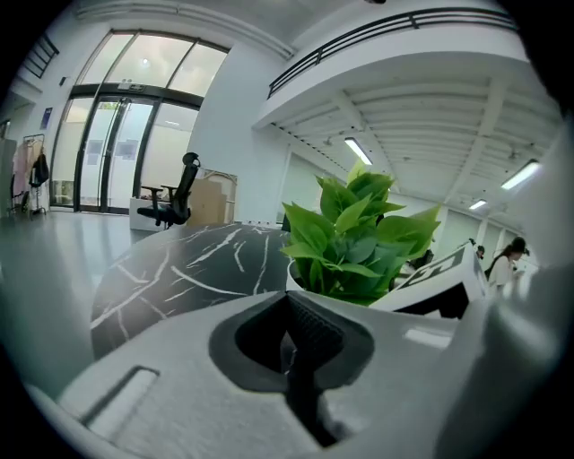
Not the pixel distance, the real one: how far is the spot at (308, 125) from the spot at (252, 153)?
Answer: Just about 1.45 m.
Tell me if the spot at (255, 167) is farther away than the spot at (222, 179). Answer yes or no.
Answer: Yes.
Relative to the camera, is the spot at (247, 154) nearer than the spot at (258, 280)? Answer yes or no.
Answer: No.
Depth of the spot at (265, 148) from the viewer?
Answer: 3.06 m.
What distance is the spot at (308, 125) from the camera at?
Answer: The spot at (308, 125) sits about 2.60 m away.
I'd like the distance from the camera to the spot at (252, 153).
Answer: It's 2.91 m away.
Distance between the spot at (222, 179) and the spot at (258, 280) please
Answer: 2.93 m
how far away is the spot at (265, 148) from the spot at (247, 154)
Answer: My estimate is 0.51 m.
